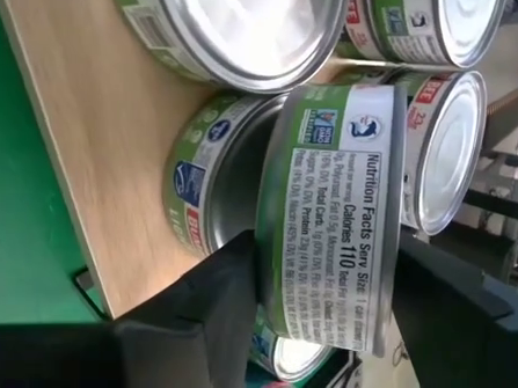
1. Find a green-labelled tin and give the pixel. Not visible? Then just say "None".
(336, 180)
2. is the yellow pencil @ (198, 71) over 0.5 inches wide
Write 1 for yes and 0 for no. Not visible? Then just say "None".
None
